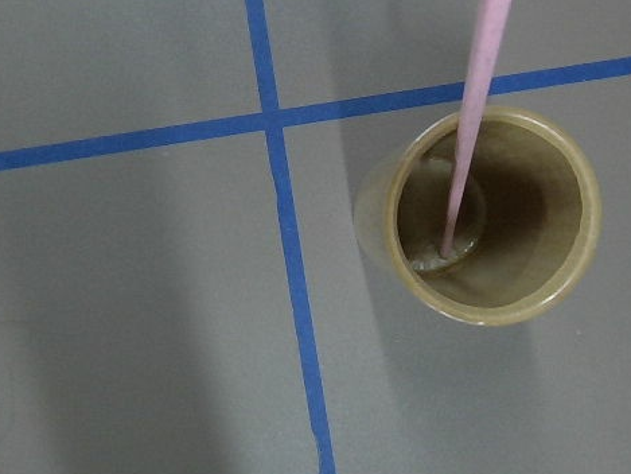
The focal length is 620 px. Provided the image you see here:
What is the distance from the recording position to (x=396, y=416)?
363mm

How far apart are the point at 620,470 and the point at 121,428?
29.5 cm

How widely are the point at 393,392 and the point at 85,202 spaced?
206mm

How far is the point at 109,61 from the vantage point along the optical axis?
346mm

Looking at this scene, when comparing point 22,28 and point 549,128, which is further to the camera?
point 22,28

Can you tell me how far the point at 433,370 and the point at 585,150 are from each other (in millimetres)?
156

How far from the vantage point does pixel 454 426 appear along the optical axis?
1.194ft

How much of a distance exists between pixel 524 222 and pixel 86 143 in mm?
237

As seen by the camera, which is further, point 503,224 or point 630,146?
point 630,146

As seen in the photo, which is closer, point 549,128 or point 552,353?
point 549,128

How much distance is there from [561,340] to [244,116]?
22.5 centimetres

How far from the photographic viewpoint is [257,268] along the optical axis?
35.6cm

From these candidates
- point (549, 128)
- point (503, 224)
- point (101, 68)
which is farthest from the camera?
point (101, 68)

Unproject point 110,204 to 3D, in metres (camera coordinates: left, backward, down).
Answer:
(0.115, -0.351, -0.018)

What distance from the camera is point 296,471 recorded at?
1.191 feet

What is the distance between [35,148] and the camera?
34.8cm

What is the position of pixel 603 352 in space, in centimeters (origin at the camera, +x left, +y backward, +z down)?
(-17.0, -36.4, 6.8)

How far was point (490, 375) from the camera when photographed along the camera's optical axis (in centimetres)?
36.3

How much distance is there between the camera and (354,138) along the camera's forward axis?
35.3cm

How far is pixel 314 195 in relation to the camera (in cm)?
35.4

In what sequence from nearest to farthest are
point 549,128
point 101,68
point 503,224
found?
point 549,128, point 503,224, point 101,68

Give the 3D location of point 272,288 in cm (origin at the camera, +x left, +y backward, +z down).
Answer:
(2.5, -35.6, 3.0)

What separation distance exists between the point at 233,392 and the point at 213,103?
0.541ft
